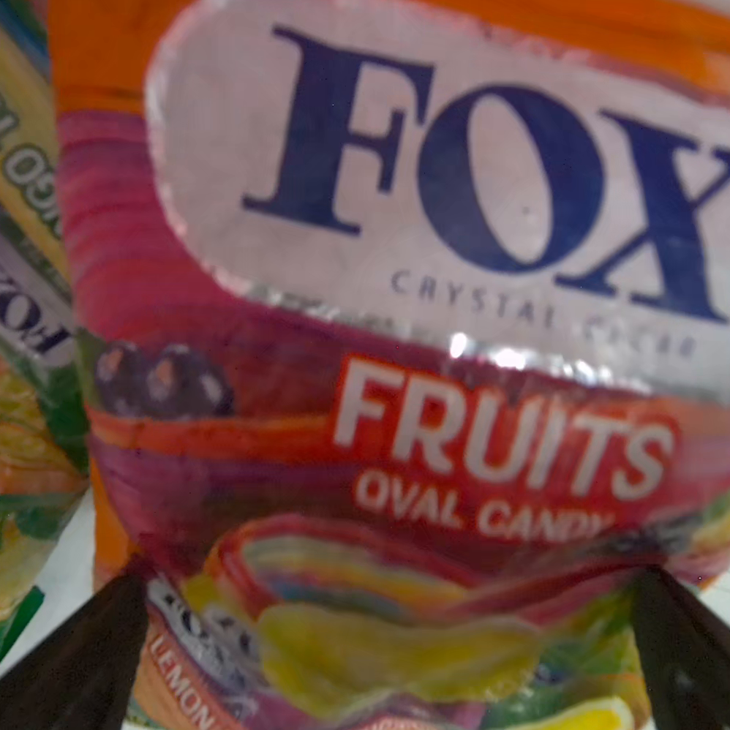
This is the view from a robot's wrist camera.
**how much distance between gripper fingers and the orange pouch located at (x=432, y=200)**
7.4 cm

